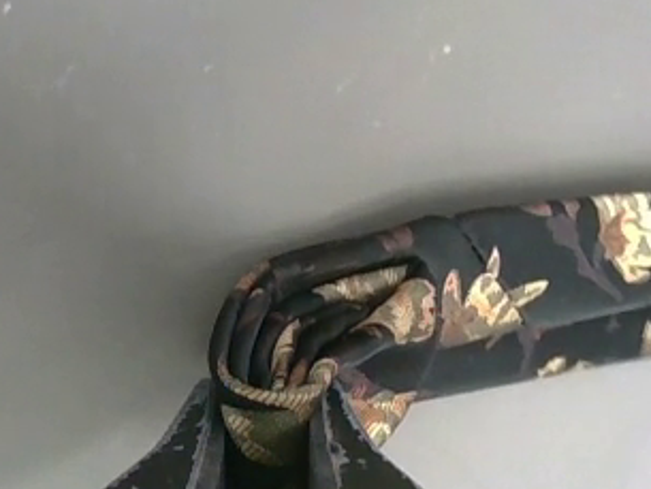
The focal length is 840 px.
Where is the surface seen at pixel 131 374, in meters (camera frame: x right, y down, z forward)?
(-0.035, 0.024, 0.149)

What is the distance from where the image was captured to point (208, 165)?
145 millimetres

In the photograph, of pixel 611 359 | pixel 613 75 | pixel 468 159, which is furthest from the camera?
pixel 611 359

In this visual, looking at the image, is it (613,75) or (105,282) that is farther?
(613,75)

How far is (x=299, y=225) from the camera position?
0.161 metres

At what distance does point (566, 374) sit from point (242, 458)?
135mm

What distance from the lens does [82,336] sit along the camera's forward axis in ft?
0.461

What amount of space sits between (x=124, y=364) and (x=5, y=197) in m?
0.038

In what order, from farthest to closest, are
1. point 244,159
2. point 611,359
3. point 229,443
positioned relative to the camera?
point 611,359 > point 244,159 > point 229,443

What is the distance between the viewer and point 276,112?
0.489 feet

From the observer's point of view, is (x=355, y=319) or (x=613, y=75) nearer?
(x=355, y=319)

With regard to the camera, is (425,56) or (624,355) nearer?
(425,56)

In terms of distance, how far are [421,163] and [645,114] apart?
0.075m

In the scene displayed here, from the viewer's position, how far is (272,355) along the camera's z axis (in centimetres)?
14.1

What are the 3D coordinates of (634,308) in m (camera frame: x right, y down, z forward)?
(0.082, 0.017, 0.225)

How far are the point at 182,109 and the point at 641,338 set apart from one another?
0.511ft

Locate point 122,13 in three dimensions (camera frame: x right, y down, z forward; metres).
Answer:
(-0.031, -0.035, 0.127)

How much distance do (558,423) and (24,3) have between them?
0.606 ft

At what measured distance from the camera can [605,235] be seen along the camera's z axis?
205 mm

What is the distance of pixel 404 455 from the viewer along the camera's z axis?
203 millimetres

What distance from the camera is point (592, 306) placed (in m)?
0.207

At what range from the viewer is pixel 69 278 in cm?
13.6
